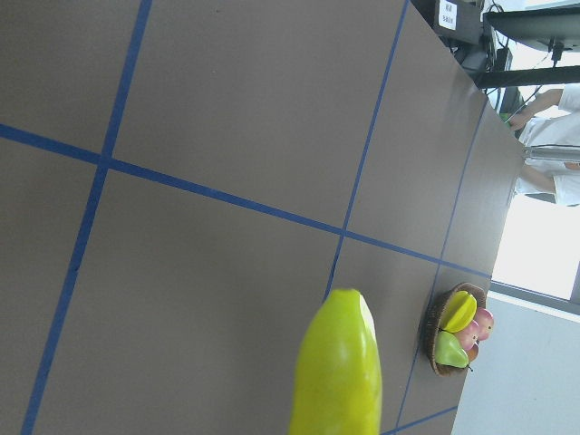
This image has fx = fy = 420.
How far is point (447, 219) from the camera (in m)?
0.950
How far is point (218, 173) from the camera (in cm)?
48.0
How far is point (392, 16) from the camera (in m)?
0.665
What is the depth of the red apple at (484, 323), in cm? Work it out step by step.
Real size ≈ 7.8 cm
Opposite edges: (481, 307), (488, 337)
Size in pixels = √((488 − 481)² + (337 − 307)²) = 31 px
Distance from the camera = focal length × real size ÷ size in pixels = 420 × 7.8 ÷ 31 = 105.7 cm
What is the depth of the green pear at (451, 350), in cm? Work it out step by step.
Real size ≈ 7.2 cm
Opposite edges: (451, 333), (451, 365)
Size in pixels = 365 − 333 = 32 px
Distance from the camera = focal length × real size ÷ size in pixels = 420 × 7.2 ÷ 32 = 94.5 cm
